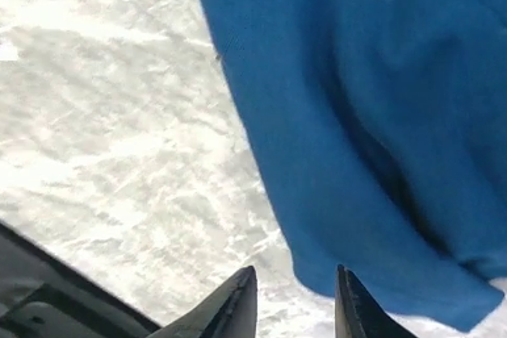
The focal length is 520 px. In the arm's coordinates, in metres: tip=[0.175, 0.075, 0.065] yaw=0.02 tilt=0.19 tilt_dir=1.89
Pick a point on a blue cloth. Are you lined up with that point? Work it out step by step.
Blue cloth: pixel (476, 87)
Spot straight below the gripper: (304, 197)
Gap right in the picture ≈ 0.055 m
Gap up in the picture ≈ 0.034 m
Picture right, in the arm's axes = (cos(yaw), sin(yaw)) = (cos(0.02), sin(0.02)) = (1.000, 0.020)
Picture up, in the arm's axes = (-sin(yaw), cos(yaw)) = (-0.020, 1.000)
Move = gap right × picture right + gap up × picture up = 0.055 × (1.000, 0.020) + 0.034 × (-0.020, 1.000) = (0.054, 0.035) m
Goal = tip + move = (0.175, 0.075) + (0.054, 0.035) = (0.229, 0.110) m
Length of the move = √(0.054² + 0.035²) = 0.064 m
Lined up (within 0.02 m)? 0.064 ≥ 0.02, so no
